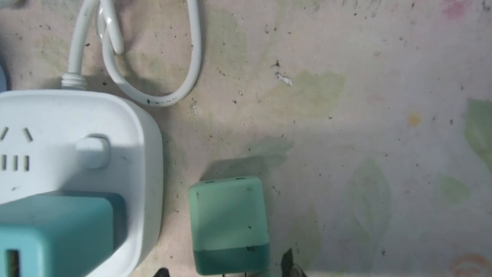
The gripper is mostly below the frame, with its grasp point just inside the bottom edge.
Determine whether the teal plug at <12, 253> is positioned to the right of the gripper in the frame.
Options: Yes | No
No
